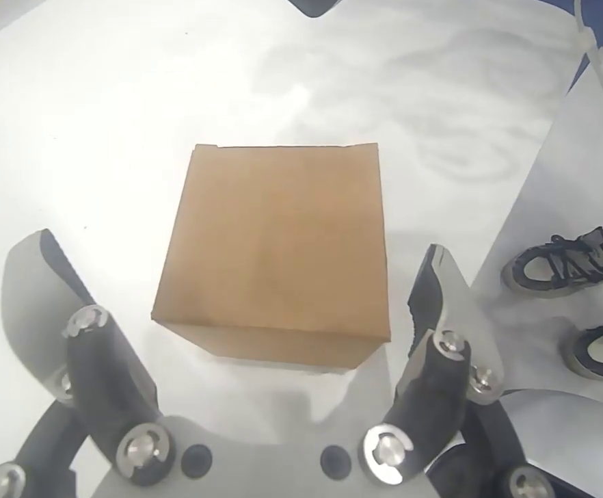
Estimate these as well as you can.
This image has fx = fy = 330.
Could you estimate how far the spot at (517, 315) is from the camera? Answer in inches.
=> 33.5 inches.
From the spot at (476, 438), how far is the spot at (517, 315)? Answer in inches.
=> 36.5 inches.
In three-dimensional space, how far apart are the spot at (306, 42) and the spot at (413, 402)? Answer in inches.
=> 12.9 inches.
